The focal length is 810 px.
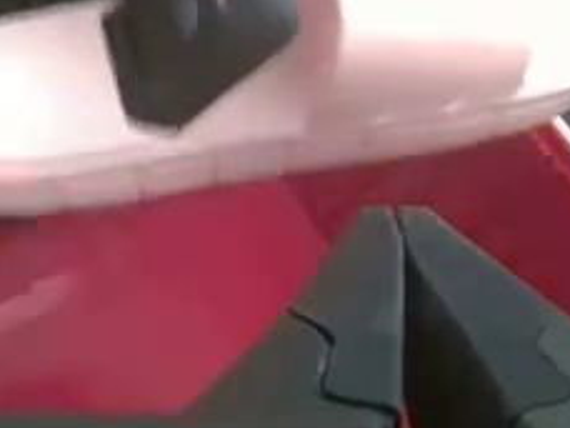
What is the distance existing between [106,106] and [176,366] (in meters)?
0.28

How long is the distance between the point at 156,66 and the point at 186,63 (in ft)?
0.04

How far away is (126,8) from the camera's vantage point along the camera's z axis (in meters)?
0.22

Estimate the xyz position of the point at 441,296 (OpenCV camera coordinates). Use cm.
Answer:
(1.5, 0.8, 8.0)

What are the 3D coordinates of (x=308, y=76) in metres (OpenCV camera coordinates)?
(0.007, -0.040, 0.231)

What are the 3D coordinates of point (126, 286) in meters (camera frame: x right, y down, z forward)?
(-0.098, 0.044, 0.517)

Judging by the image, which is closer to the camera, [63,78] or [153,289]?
[63,78]

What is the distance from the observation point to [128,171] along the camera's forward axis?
0.796 ft

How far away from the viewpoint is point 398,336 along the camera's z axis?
7.3 centimetres

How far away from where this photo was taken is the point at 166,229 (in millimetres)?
554

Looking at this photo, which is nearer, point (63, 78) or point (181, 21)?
point (181, 21)

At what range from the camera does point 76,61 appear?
0.26m

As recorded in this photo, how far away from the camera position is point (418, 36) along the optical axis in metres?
0.23

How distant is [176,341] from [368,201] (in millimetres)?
156

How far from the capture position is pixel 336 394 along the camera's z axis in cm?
6.2

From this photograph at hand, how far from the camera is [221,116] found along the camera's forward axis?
238 mm

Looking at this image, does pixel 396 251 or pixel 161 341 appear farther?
pixel 161 341

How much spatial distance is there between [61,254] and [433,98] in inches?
12.64

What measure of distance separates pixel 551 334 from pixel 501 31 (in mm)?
198

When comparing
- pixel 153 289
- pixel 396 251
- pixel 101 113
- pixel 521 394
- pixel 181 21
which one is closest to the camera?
pixel 521 394

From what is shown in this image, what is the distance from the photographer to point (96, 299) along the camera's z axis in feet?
1.65

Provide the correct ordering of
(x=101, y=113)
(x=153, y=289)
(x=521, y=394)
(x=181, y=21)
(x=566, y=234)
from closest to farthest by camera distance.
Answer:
(x=521, y=394), (x=181, y=21), (x=101, y=113), (x=566, y=234), (x=153, y=289)

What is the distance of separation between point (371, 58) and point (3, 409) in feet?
1.01
